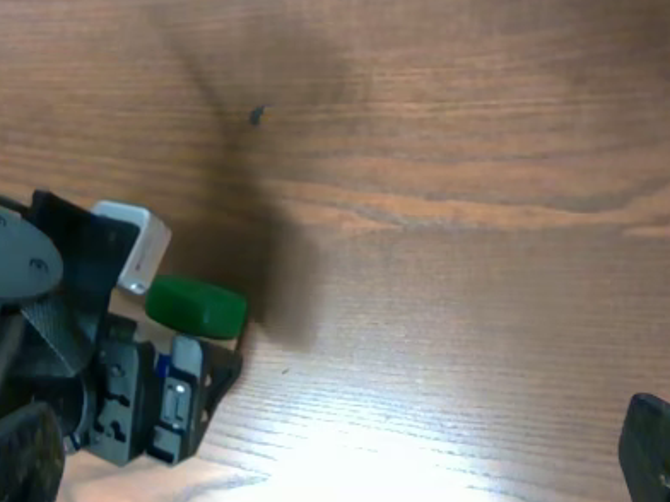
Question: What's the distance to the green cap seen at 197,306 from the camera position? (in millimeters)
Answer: About 350 millimetres from the camera.

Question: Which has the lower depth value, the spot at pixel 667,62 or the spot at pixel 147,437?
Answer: The spot at pixel 147,437, I think.

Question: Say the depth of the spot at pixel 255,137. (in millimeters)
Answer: Somewhere near 416 millimetres.

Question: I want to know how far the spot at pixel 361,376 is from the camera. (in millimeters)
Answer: It's about 383 millimetres away.

